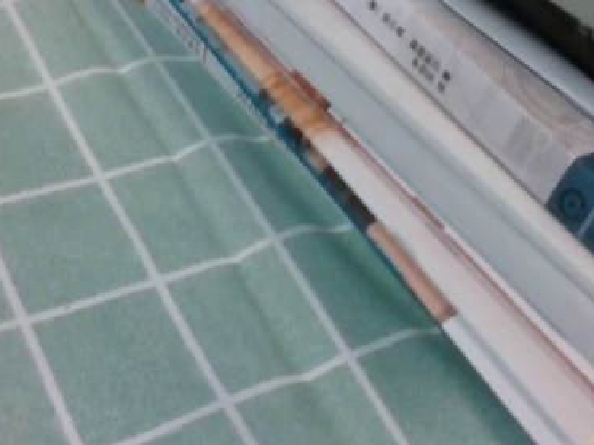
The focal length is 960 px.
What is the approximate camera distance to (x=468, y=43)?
0.709 feet

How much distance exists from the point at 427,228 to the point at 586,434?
6.0cm

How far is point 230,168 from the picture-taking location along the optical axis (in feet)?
0.993

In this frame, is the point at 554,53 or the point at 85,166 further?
the point at 85,166

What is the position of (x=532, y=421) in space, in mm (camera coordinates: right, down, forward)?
(50, 42, 201)

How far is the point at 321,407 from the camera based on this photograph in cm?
24.8

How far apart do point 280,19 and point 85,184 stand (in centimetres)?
8.5

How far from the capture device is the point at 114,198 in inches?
11.36

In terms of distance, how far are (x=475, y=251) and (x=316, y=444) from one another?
65 millimetres

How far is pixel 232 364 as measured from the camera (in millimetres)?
252

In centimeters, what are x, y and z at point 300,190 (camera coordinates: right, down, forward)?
(0.1, -1.0, 30.1)

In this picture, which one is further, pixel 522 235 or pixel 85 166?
pixel 85 166

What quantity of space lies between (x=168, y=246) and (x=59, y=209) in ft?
0.112

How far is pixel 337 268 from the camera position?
0.918 feet

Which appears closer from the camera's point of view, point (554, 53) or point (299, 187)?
point (554, 53)

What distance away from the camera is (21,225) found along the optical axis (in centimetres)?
27.7

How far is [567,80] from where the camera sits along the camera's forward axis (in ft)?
0.682

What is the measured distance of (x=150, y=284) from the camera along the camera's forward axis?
26.8 centimetres

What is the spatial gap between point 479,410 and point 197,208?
0.102m

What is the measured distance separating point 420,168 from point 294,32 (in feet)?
0.165

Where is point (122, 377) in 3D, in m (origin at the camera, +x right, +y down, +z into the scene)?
(-0.044, 0.039, 0.246)
